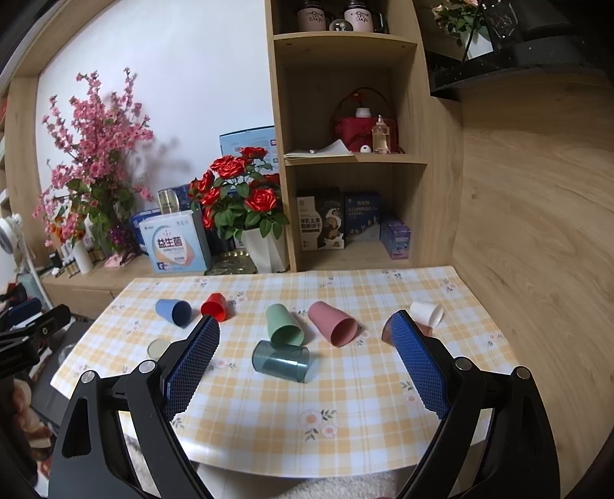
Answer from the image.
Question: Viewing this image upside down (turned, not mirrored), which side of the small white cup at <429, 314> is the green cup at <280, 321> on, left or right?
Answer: right

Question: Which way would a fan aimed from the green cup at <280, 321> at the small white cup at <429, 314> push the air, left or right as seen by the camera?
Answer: right

